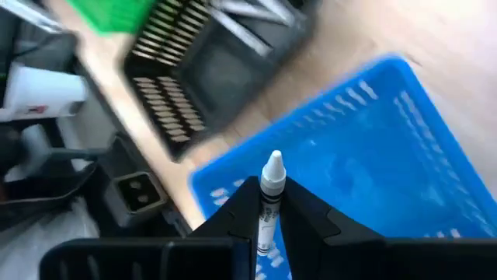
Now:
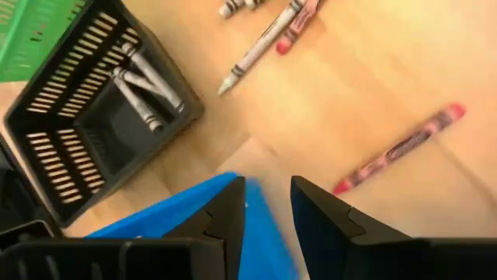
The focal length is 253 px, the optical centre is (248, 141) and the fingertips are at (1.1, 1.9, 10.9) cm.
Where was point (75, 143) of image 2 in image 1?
[176, 90]
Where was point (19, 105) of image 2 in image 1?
[130, 49]
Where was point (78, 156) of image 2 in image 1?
[180, 103]
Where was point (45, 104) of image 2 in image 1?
[150, 50]
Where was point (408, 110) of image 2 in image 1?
out of view
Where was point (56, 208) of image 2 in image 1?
[168, 144]
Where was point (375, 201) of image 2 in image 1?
out of view
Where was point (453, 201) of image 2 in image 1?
out of view
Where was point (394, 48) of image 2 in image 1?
out of view
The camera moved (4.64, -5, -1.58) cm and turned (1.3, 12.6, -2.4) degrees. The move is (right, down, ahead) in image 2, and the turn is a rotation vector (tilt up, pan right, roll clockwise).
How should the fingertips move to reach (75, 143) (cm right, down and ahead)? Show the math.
Match in image 1: (176, 90)
Lens distortion: small
Corrected for the turn = (176, 90) rotated by (-1.3, -12.6, 2.4) degrees = (114, 87)
Parallax in y = 87 - 143 = -56 px
Pixels from centre = 87 - 141 = -54 px
Depth = (focal length × move down - pixels from centre × move ahead) / parallax = (253 × (-5) - (-54) × (-1.58)) / (-56) = (-1265 - 85.32) / (-56) = -1350.32 / (-56) = 24.1 cm
Right of the camera = (x - centre x) × depth / focal length = (75 - 248) × 24.1 / 253 = -16.5 cm
Down from the camera = (y - centre y) × depth / focal length = (143 - 141) × 24.1 / 253 = 0.2 cm
Offset = (right, down, depth) - fingertips = (-16.5, 0.2, 24.1) - (1.1, 1.9, 10.9) = (-17.6, -1.7, 13.2) cm
Would the fingertips close on that exact spot? no
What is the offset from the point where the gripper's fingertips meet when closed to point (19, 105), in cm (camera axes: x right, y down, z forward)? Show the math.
Match in image 1: (130, 49)
Lens distortion: small
Corrected for the turn = (130, 49) rotated by (-1.3, -12.6, 2.4) degrees = (59, 36)
Parallax in y = 36 - 105 = -69 px
Pixels from centre = 36 - 141 = -105 px
Depth = (focal length × move down - pixels from centre × move ahead) / parallax = (253 × (-5) - (-105) × (-1.58)) / (-69) = (-1265 - 165.9) / (-69) = -1430.9 / (-69) = 20.7 cm
Right of the camera ≈ -19.0 cm
Down from the camera ≈ -3.0 cm
Offset = (right, down, depth) - fingertips = (-19.0, -3.0, 20.7) - (1.1, 1.9, 10.9) = (-20.1, -4.9, 9.8) cm
Would the fingertips close on that exact spot? no
